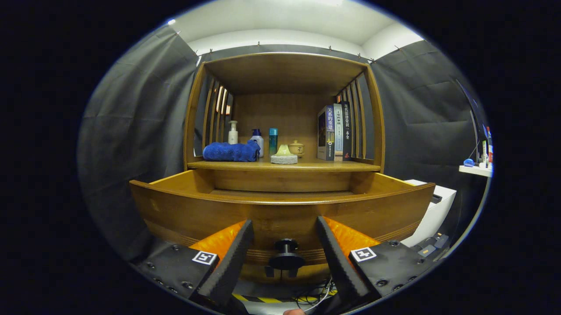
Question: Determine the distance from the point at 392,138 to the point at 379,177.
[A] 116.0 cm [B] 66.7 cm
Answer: A

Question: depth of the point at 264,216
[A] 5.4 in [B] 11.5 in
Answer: A

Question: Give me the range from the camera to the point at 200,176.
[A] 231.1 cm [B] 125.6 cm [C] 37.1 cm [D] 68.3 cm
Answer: C

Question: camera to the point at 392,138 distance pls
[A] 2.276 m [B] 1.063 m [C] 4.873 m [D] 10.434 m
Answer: B

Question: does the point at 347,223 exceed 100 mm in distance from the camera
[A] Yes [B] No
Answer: A

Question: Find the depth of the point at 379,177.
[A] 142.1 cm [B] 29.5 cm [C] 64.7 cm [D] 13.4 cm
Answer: B

